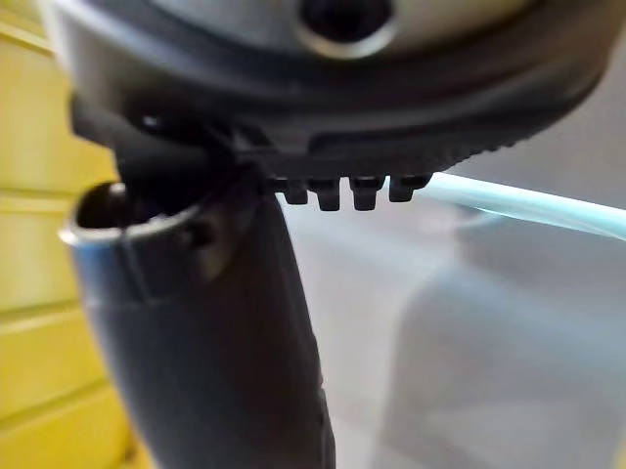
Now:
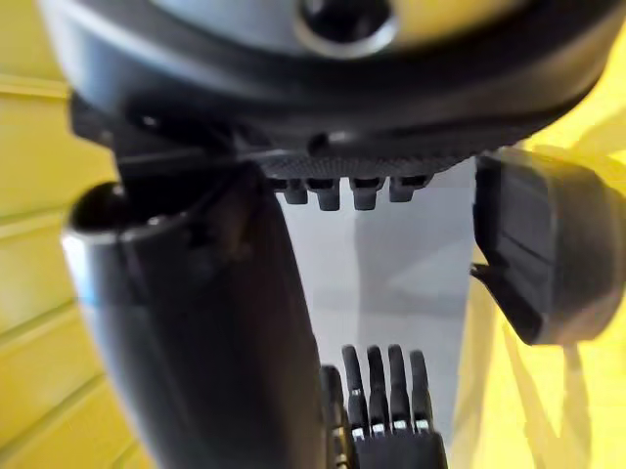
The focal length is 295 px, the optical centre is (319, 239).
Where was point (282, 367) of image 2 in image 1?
on the gripper
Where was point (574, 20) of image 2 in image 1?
on the gripper
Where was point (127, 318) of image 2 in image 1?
on the gripper
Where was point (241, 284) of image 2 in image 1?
on the gripper
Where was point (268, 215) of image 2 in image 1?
on the gripper
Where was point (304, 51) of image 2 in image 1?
moved
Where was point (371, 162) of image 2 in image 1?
on the gripper
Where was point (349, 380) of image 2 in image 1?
out of view
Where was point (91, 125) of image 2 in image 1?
on the gripper
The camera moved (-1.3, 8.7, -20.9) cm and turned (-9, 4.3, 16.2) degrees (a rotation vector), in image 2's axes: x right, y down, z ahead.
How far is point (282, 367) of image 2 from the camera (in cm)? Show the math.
Match in image 1: it moves with the camera, so can't triangulate
Estimated depth ≈ 6.4 cm
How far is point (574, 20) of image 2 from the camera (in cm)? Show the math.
Match in image 1: it moves with the camera, so can't triangulate
Estimated depth ≈ 4.7 cm
